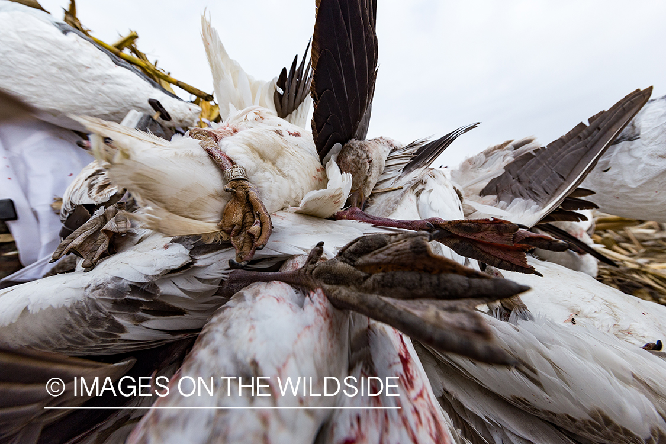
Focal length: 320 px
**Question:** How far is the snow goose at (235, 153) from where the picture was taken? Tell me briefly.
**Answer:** Seen from the camera, the snow goose at (235, 153) lies at a depth of 29.7cm.

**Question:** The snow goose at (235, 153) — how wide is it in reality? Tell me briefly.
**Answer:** Edge to edge, the snow goose at (235, 153) spans 22.6cm.

